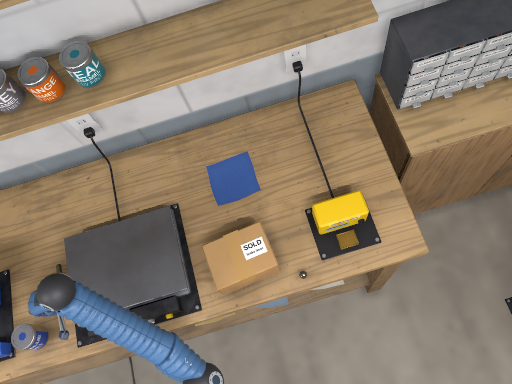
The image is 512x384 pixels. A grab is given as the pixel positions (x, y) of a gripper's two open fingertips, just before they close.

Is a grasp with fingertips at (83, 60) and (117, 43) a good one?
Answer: No

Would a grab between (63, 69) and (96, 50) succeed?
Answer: Yes

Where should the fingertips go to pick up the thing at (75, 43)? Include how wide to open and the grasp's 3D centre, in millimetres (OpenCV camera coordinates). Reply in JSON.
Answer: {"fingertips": [[65, 73], [96, 51]], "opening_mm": 90, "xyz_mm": [-419, -310, 1082]}

